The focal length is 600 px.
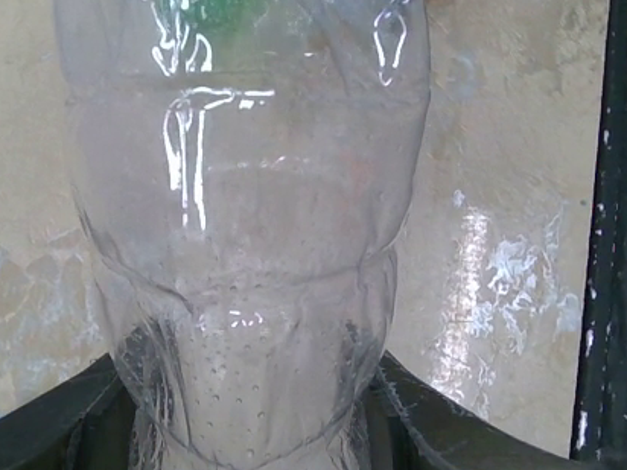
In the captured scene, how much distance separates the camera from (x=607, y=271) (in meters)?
0.31

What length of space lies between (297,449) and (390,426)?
0.02 meters

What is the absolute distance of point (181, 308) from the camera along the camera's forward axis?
0.238 feet

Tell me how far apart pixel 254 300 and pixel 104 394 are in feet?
0.13

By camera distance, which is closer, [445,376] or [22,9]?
[445,376]

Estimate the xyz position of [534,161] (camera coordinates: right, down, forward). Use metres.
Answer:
(0.121, -0.040, 0.331)

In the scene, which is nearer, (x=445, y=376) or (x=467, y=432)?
(x=467, y=432)

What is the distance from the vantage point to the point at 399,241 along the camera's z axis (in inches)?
12.46

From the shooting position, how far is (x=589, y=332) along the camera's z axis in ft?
0.99

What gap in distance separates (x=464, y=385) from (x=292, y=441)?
238 mm

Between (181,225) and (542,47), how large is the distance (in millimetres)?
332

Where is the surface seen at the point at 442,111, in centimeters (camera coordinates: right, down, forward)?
(7.2, -7.0, 33.9)

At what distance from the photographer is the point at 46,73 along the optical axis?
34.4 cm

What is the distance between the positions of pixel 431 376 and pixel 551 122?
0.519ft

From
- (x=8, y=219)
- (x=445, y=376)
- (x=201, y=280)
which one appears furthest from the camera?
(x=8, y=219)

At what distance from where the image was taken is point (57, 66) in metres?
0.34

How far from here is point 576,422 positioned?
0.953 feet

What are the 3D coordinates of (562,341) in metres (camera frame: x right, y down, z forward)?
(0.125, 0.054, 0.303)

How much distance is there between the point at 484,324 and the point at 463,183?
0.08 m

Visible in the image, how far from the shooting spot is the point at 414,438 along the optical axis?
3.16 inches

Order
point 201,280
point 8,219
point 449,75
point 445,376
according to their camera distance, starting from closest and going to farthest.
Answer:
1. point 201,280
2. point 445,376
3. point 8,219
4. point 449,75

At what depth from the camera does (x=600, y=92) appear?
0.34 metres

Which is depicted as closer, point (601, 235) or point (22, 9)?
point (601, 235)
